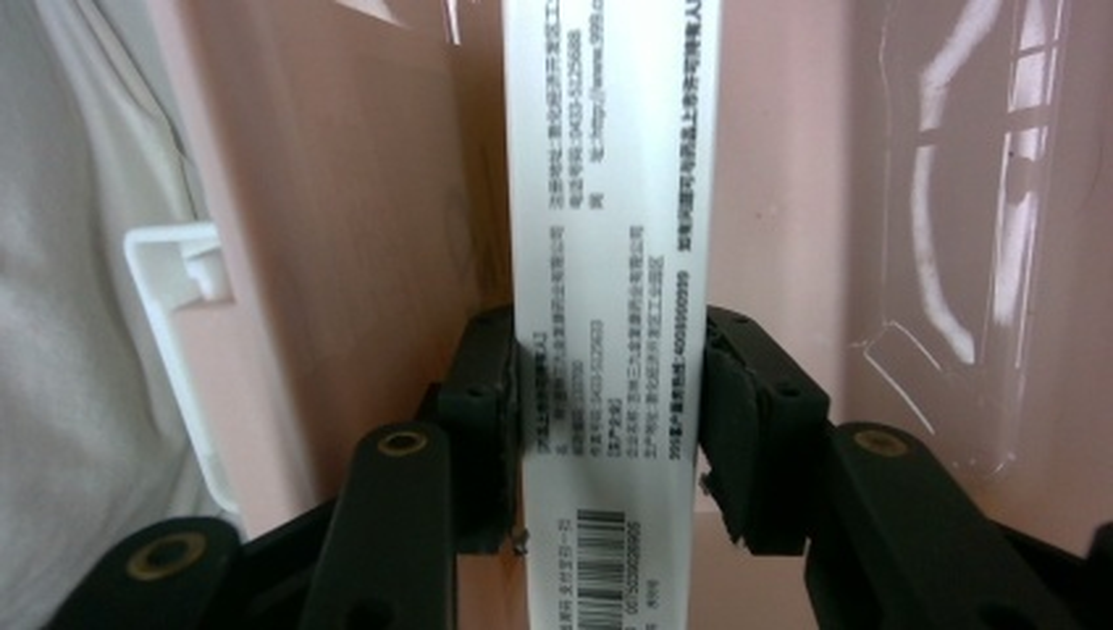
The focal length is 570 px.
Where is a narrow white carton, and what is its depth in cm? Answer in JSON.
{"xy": [612, 61], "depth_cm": 7.1}
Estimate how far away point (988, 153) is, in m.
0.154
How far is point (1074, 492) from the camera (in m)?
0.178
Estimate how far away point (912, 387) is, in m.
0.175
